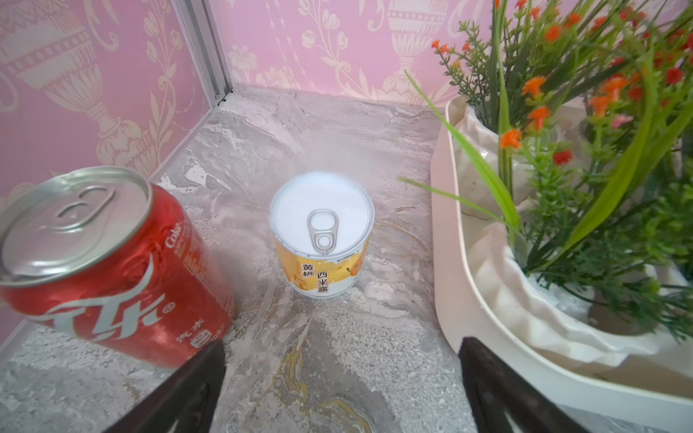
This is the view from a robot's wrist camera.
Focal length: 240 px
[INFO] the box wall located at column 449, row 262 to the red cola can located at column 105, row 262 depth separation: 7 cm
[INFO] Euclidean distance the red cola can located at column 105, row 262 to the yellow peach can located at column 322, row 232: 11 cm
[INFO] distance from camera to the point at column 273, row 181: 28 cm
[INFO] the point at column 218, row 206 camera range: 25 cm
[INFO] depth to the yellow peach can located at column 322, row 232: 16 cm
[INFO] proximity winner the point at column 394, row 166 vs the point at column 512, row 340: the point at column 512, row 340
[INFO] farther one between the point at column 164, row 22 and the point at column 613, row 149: the point at column 164, row 22
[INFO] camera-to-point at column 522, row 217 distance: 12 cm
